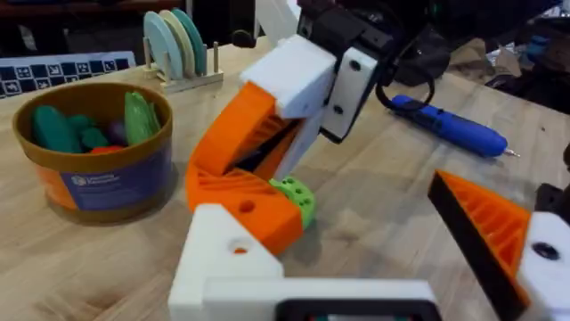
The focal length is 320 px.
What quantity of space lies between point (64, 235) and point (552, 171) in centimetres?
71.4

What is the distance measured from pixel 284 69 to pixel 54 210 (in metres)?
0.31

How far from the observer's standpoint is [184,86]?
1.912 feet

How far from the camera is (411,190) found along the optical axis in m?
0.46

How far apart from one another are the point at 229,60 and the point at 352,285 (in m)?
0.70

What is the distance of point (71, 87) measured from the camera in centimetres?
34.9

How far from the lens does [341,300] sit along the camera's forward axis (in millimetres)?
81

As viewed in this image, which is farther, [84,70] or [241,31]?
[84,70]

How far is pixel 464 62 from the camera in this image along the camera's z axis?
4.620 ft

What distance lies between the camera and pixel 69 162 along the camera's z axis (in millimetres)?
270

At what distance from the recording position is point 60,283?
28.0 cm

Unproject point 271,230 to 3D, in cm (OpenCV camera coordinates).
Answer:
(-0.4, 2.4, 11.5)

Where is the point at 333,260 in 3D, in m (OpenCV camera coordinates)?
(0.054, 0.102, 0.341)

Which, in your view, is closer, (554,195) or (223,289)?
(223,289)

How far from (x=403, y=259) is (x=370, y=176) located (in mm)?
142

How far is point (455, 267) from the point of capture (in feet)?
1.18

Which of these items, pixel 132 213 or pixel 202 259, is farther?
pixel 132 213

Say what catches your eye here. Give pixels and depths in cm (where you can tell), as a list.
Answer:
- bright green disc (294,198)
- blue screwdriver (454,125): 55.2 cm
- plate rack (178,45): 53.7 cm
- bucket (98,160): 27.4 cm
- white holder (223,262): 10.2 cm
